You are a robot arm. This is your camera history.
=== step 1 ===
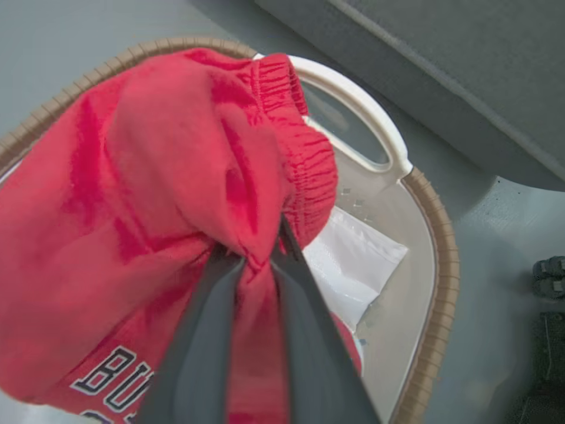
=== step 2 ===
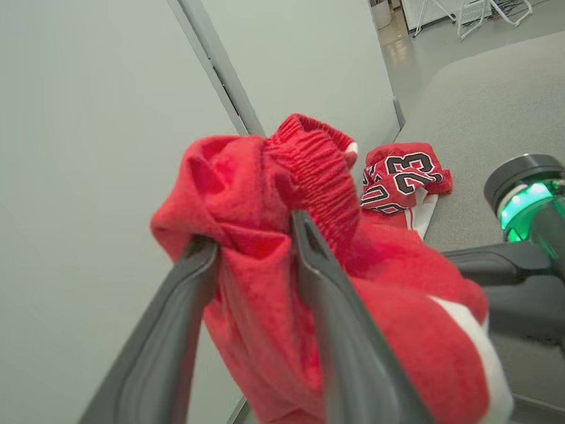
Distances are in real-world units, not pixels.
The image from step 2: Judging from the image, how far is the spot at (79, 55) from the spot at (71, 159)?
6.8 inches.
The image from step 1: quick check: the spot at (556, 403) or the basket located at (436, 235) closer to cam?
The basket located at (436, 235).
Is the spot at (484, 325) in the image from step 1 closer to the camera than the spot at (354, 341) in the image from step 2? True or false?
False.
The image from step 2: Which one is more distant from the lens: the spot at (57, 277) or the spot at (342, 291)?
The spot at (57, 277).
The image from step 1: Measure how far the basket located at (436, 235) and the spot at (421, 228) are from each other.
0.4 inches.
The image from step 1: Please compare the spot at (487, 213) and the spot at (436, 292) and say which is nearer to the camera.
The spot at (436, 292).
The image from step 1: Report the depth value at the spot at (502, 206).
16.1 inches.
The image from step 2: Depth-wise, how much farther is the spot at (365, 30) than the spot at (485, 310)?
44.8 inches.
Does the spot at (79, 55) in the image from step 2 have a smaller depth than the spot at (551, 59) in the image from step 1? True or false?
False.
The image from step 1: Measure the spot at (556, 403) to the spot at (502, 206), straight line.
9.0 inches.
